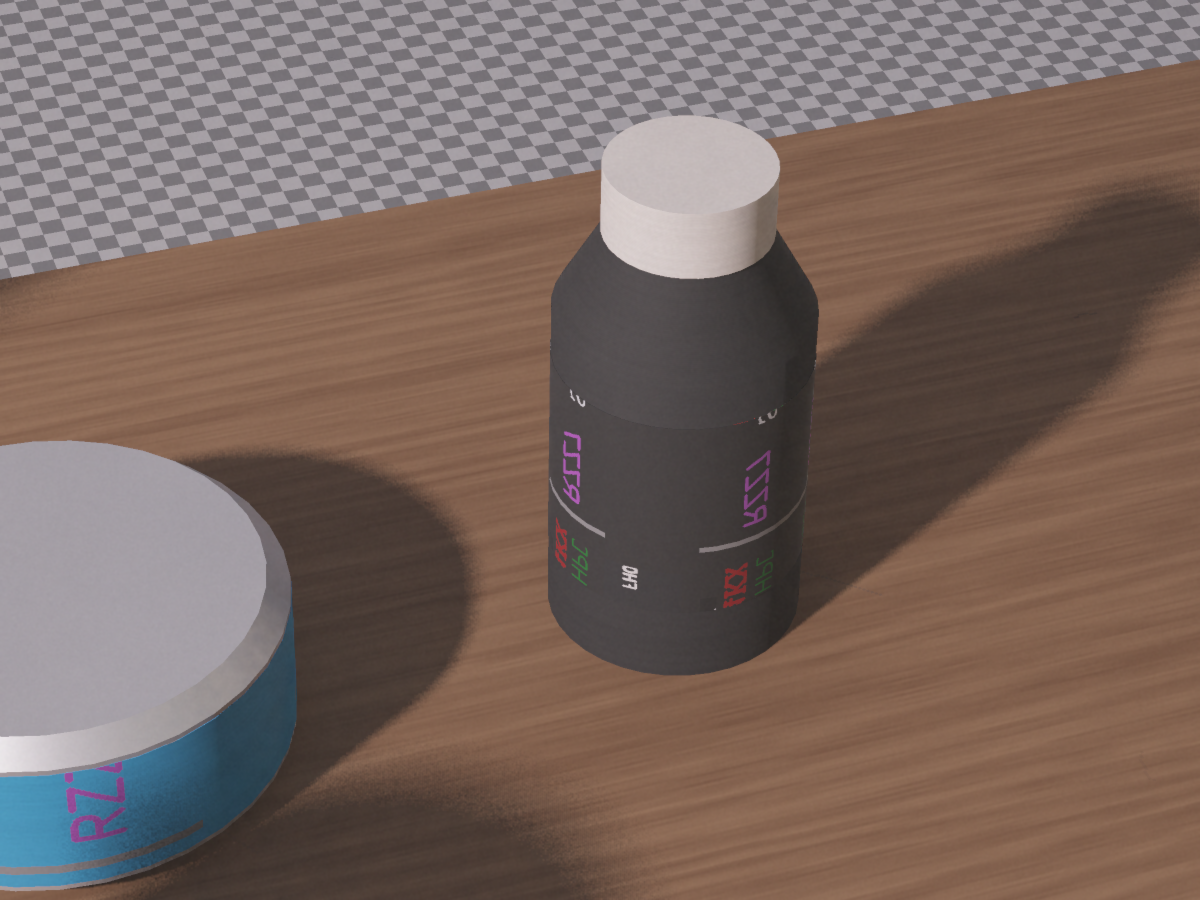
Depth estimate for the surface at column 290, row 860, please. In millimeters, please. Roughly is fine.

576mm

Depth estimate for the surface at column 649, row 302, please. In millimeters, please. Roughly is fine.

572mm

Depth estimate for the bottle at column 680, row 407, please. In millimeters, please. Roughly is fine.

576mm

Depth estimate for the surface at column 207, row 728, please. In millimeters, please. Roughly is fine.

559mm

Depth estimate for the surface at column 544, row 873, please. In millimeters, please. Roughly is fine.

575mm

